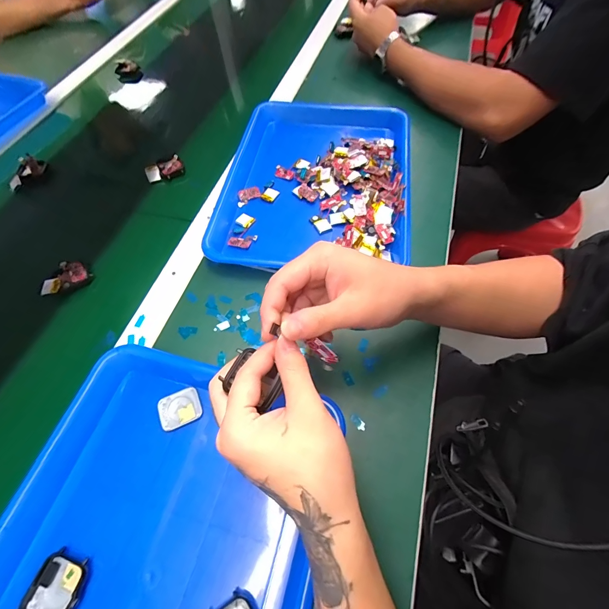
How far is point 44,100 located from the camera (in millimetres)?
598

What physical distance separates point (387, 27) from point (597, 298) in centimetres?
58.2

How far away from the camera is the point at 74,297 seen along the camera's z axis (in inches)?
15.77

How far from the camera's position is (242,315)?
1.232ft

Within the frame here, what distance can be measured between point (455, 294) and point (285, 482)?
0.649 feet

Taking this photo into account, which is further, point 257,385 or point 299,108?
point 299,108

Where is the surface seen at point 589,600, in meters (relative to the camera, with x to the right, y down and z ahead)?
(0.208, 0.216, 0.237)

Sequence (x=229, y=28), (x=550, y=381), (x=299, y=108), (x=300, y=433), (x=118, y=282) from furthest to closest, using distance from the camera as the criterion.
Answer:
(x=229, y=28), (x=299, y=108), (x=118, y=282), (x=550, y=381), (x=300, y=433)

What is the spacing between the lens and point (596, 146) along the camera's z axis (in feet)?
1.85

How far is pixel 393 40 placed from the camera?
56.3 cm

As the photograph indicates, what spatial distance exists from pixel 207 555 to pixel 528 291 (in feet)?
1.21

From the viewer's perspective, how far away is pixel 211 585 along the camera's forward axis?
254 millimetres

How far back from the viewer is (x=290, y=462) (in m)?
0.19

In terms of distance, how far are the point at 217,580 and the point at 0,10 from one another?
115.7 cm

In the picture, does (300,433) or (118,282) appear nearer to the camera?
(300,433)

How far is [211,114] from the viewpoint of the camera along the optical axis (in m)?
1.29

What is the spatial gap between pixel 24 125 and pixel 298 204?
549mm

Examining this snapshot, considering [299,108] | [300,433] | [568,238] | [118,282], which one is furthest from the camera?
[568,238]

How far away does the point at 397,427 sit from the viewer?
0.32 m

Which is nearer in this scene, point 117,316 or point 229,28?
point 117,316

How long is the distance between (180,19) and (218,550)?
3.958ft

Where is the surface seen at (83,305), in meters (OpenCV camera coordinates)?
(-0.277, 0.001, 0.407)

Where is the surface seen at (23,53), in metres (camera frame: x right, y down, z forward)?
(-0.706, -0.632, 0.816)
